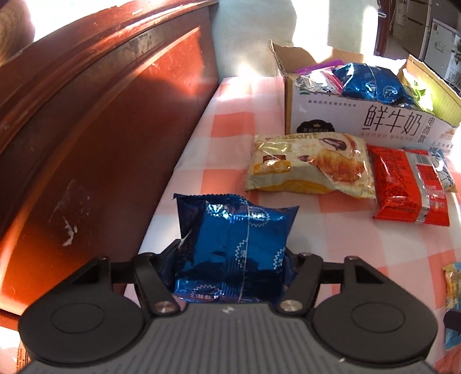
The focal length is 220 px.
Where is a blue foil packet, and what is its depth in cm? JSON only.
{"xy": [236, 230], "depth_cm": 11.0}
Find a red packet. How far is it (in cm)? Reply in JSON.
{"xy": [409, 186], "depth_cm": 14.4}
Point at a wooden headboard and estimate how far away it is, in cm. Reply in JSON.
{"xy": [115, 114], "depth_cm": 13.0}
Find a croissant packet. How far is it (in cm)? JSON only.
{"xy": [311, 163], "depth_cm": 16.8}
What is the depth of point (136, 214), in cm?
17.1
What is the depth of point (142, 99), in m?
0.158
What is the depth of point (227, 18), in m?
0.283
